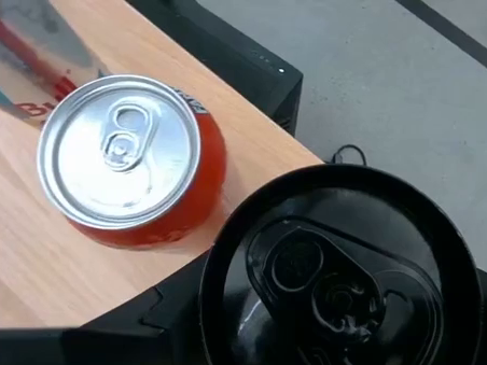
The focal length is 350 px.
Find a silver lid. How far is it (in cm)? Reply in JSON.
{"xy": [119, 141], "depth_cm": 12.1}
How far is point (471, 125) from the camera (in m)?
1.368
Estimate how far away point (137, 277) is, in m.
0.228
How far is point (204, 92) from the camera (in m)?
0.255
